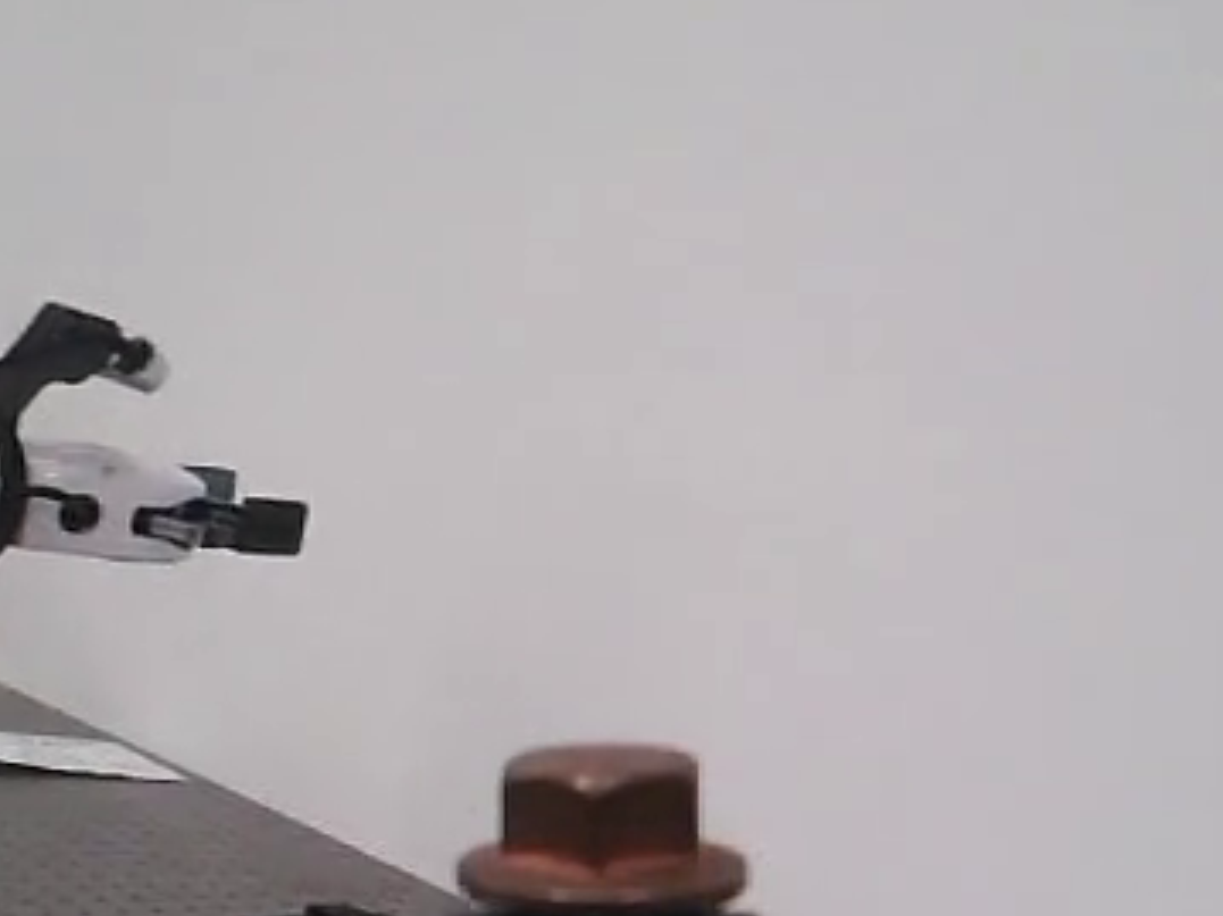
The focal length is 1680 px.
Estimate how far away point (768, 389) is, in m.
1.009
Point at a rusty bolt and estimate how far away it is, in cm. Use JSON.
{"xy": [597, 815], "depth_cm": 10.9}
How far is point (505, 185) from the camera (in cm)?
115.4
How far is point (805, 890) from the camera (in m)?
0.965
